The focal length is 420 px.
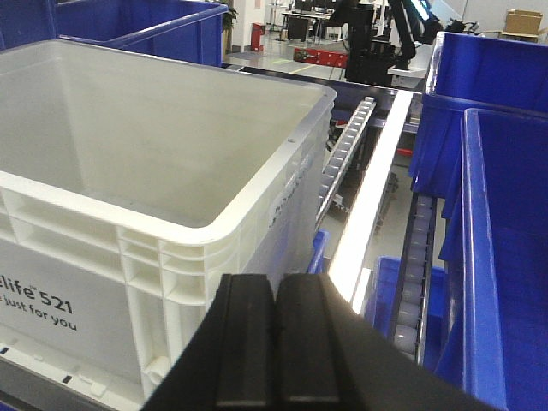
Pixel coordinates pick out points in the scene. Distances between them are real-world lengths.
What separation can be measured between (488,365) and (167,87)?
43.6 cm

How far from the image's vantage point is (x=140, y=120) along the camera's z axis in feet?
1.821

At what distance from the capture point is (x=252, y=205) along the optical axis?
0.907 feet

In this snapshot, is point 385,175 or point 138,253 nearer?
point 138,253

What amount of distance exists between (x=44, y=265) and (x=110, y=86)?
307 mm

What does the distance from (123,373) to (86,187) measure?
370mm

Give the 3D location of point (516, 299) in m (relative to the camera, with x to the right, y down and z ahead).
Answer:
(0.311, 0.137, 0.545)

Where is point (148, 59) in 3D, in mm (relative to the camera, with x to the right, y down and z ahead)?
(-150, -160, 516)

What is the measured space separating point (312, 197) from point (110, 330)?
0.241m

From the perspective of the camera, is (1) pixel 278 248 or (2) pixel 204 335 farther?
(1) pixel 278 248

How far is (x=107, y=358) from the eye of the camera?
13.83 inches

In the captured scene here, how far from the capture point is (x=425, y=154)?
2.350ft

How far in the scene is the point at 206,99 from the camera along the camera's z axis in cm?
50.9

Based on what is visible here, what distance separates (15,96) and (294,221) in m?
0.383

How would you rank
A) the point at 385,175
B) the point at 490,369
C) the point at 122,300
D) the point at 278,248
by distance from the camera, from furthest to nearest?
the point at 385,175 > the point at 278,248 > the point at 122,300 > the point at 490,369

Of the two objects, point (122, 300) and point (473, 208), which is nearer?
point (122, 300)

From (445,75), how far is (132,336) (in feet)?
3.159

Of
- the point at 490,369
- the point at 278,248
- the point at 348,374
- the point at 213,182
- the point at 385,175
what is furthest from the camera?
the point at 385,175

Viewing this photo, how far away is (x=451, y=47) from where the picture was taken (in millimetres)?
1007

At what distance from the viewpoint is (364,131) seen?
100.4 cm

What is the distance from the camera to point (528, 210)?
0.638 m

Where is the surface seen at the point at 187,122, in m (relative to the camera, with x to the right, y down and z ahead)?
(-0.107, -0.087, 0.533)

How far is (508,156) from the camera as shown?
611mm
